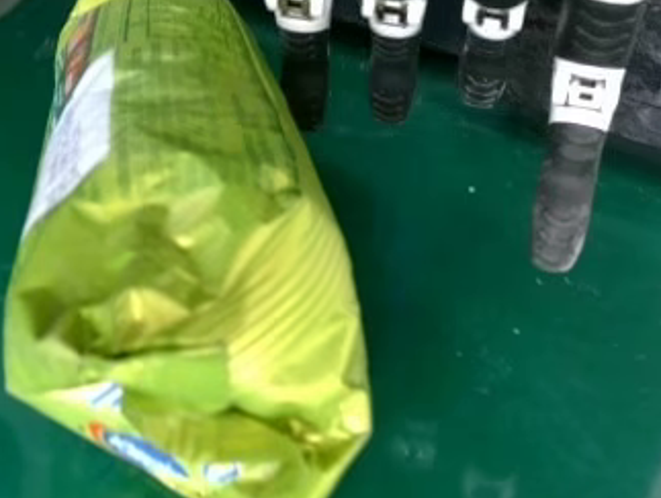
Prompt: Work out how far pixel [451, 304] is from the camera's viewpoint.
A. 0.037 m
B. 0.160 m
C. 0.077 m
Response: B.

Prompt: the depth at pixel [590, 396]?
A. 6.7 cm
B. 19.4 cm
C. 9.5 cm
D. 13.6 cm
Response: D.

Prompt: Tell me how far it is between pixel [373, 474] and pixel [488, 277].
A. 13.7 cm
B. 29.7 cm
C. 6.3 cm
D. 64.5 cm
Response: C.

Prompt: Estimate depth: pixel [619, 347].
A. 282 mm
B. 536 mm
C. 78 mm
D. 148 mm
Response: D.

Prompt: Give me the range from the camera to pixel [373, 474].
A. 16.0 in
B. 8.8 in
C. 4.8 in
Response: C.

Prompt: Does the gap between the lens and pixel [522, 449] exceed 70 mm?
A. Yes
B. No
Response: A.

